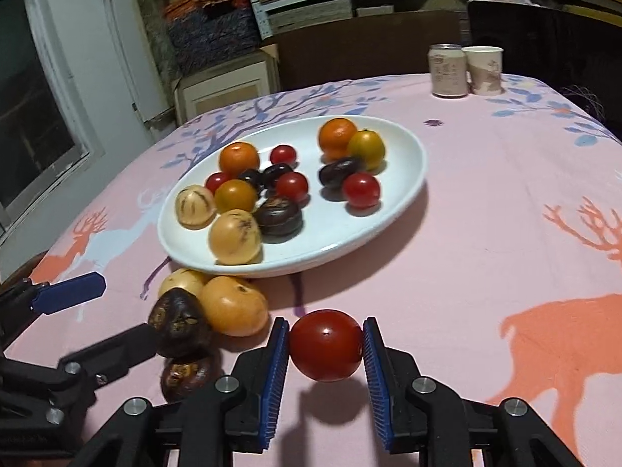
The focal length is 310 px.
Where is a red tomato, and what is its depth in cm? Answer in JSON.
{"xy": [326, 344], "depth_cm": 11.1}
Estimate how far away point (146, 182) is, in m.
0.439
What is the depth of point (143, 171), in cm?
48.3
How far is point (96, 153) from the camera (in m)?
1.132
